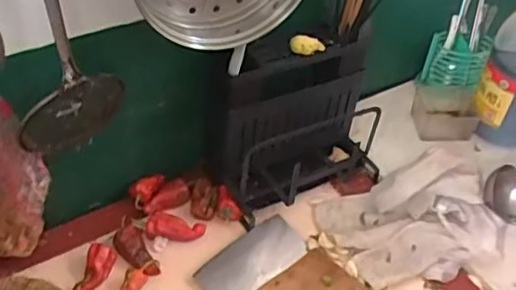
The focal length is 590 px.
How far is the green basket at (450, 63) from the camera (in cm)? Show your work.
Opposite edges: (418, 83), (491, 40)
Real size: about 17.0 cm
Apparent size = sqrt((491 - 418)^2 + (83 - 40)^2) = 85 px
Distance = focal length * real size / apparent size = 590 * 17.0 / 85 = 118.0 cm
